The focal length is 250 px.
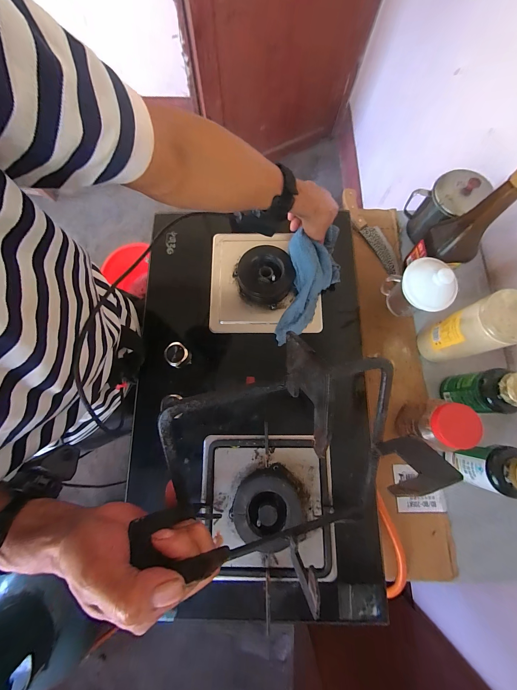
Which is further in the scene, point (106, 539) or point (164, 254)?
point (164, 254)

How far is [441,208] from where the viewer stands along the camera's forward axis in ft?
1.710

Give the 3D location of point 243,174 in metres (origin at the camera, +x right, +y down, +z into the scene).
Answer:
(-0.018, -0.188, 0.289)

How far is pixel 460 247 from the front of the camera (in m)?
0.481

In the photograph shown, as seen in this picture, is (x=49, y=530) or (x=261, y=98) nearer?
(x=49, y=530)

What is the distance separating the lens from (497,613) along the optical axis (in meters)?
0.681

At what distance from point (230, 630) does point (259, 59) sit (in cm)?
259.1

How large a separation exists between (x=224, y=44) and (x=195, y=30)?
143mm

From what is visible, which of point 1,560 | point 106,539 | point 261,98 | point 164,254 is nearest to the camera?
point 106,539

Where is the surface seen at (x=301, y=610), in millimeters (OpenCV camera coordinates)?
(65, 407, 370)

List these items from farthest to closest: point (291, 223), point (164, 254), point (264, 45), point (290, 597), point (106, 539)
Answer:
point (264, 45)
point (164, 254)
point (291, 223)
point (290, 597)
point (106, 539)

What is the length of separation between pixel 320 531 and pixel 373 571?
113mm

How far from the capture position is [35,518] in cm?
20.8

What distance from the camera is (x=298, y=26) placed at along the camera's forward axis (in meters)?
1.119

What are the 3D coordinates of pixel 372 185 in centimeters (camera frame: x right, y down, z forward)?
(59.7, -83.1, 137.6)

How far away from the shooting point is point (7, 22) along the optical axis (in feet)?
0.424

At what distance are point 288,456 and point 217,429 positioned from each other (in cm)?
13.1

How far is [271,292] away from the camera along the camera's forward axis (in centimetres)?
45.8

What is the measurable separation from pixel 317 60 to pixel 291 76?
5.16 inches

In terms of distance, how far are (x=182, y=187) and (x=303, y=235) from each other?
0.254 m

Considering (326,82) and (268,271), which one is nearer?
(268,271)

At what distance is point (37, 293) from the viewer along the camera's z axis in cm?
20.8

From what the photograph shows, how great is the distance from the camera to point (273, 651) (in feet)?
3.405
